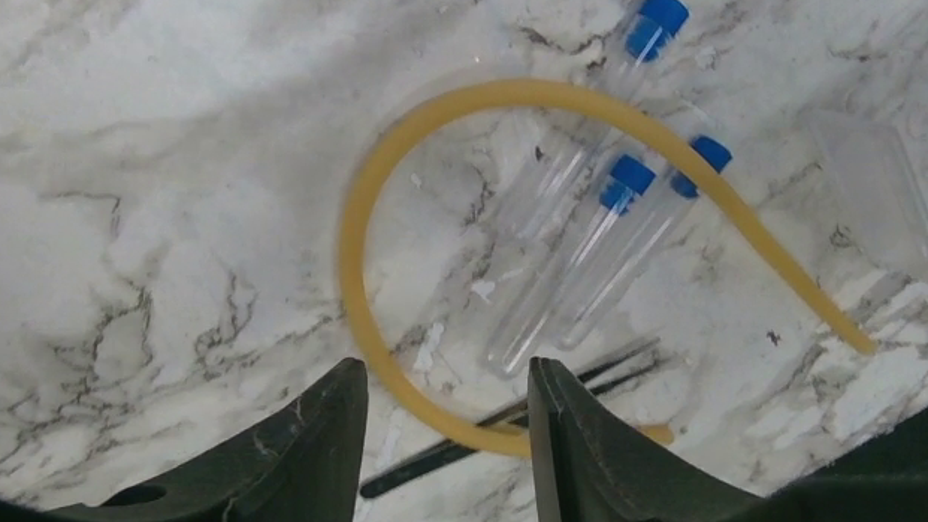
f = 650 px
If the blue cap at x=664, y=12 and the tan rubber tube at x=517, y=91 swapped places, which way would the tan rubber tube at x=517, y=91 have to move across the image, right or left? Answer: right
Annotating this image, I draw a line starting at the blue cap at x=664, y=12 and ending at the gripper. Does it head left or right? Answer: left
If the image is covered over from the top downward, is the tan rubber tube at x=517, y=91 hidden before the blue cap at x=664, y=12? Answer: no
